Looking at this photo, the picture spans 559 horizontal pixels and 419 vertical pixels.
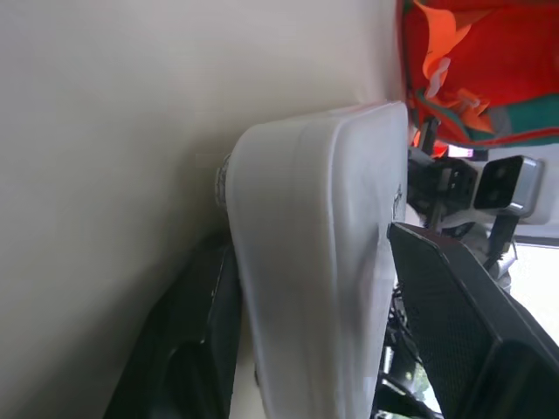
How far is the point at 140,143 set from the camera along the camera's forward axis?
0.231 ft

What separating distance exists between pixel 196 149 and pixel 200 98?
1.3cm

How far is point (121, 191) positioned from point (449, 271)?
2.63 inches

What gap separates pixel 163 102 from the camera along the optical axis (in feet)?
0.243

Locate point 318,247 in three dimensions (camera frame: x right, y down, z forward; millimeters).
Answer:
(8, 7, 70)

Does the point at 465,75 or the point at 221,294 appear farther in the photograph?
the point at 465,75

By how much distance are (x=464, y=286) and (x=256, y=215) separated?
42 millimetres

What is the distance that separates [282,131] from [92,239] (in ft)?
0.144

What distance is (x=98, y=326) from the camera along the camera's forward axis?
0.068 m

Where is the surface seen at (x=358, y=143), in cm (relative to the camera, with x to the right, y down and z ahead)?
(1.8, -1.5, 7.7)

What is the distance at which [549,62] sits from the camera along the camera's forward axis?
0.321 meters

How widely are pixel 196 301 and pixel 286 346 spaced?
0.028 meters

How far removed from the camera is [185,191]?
0.083 m

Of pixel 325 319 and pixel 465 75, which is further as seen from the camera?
pixel 465 75

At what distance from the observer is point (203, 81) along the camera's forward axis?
8.4 centimetres

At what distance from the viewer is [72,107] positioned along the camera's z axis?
0.060 m

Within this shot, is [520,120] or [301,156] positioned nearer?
[301,156]

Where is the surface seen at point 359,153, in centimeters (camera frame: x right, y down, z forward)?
(1.8, -1.3, 7.7)

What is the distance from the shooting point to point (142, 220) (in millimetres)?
73

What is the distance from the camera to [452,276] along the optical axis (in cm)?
6.6
